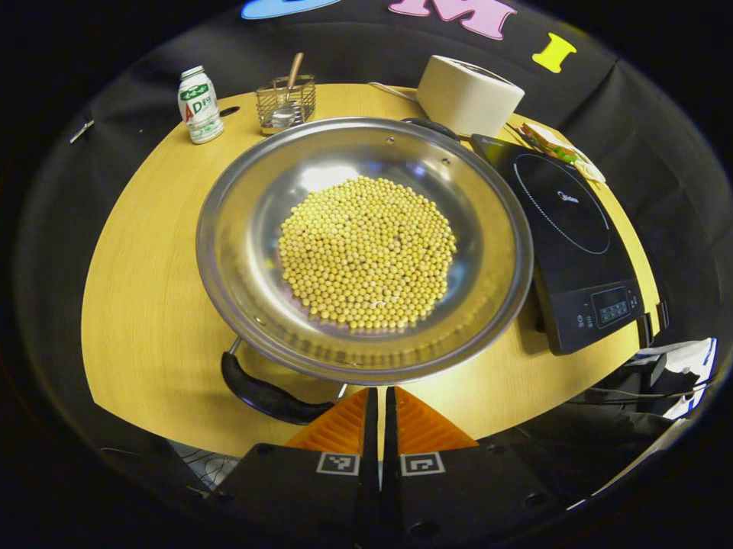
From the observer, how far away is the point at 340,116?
344mm

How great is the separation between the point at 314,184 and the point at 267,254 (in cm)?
9.6

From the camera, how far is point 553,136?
0.361 meters

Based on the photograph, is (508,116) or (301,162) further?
(508,116)

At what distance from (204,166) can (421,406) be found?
0.396 metres

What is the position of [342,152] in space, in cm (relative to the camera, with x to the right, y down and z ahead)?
(-2.7, -14.4, 22.5)

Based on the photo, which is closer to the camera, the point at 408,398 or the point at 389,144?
the point at 408,398

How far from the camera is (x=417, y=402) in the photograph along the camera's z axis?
0.109m

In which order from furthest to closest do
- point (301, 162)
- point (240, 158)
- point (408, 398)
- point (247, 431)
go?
point (301, 162)
point (240, 158)
point (247, 431)
point (408, 398)

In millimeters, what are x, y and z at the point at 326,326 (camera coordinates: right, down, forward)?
(-30, 45, 178)

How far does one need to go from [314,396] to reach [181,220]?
10.10 inches

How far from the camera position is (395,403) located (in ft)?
0.354

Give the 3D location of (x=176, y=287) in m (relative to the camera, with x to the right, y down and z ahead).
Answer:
(-0.189, 0.014, 0.189)

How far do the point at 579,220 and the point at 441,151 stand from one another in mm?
219

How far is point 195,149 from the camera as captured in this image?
0.276 metres

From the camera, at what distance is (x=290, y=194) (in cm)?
22.0

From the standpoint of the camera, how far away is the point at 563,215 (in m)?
0.229

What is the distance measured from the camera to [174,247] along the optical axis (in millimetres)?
204

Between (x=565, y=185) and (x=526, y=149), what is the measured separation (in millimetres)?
94

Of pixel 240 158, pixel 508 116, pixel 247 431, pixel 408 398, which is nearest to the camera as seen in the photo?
pixel 408 398

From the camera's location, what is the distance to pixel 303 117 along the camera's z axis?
286 millimetres

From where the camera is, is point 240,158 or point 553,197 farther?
point 553,197

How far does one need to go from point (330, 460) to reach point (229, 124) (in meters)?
0.519
